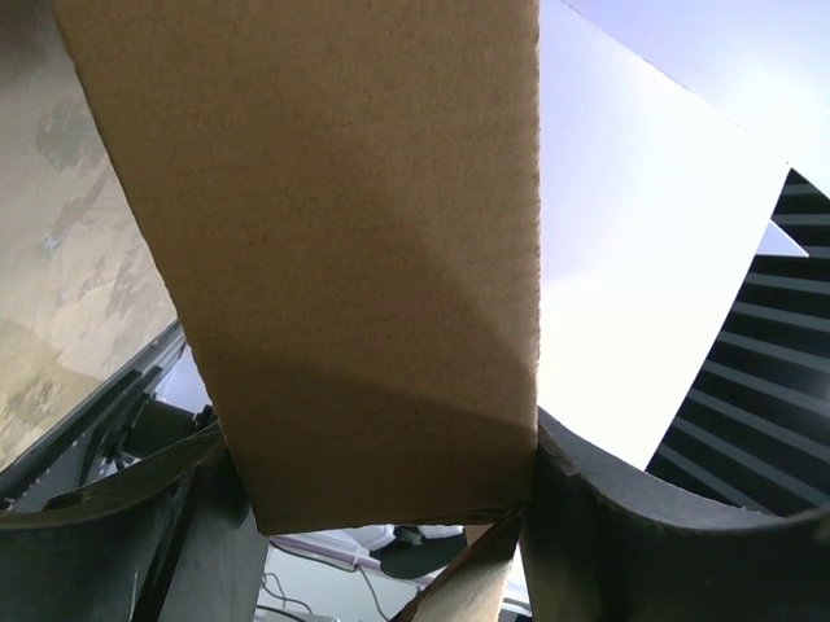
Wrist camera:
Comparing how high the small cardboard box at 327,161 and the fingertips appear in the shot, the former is higher.
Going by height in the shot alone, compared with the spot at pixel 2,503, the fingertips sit higher.
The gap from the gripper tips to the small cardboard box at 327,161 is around 8.9 cm.
